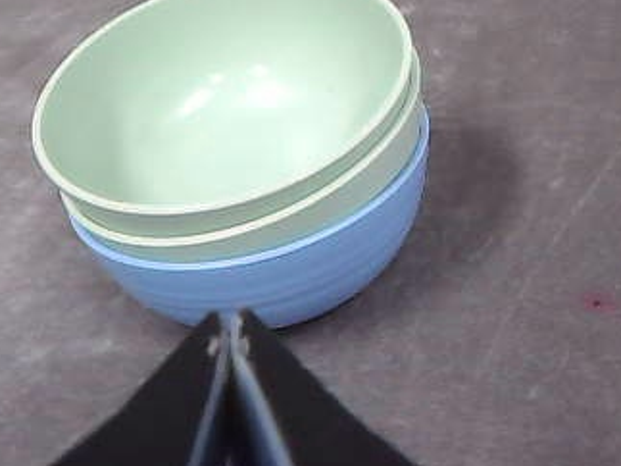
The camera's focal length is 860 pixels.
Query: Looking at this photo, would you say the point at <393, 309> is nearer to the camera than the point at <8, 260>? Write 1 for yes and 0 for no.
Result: 1
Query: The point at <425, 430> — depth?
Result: Approx. 27.3 centimetres.
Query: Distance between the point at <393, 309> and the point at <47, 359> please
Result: Approx. 13.4 centimetres.
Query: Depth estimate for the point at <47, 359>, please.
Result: Approx. 33.2 centimetres.
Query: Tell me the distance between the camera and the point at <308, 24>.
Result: Approx. 34.2 centimetres.
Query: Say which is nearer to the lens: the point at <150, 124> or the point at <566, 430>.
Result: The point at <566, 430>.
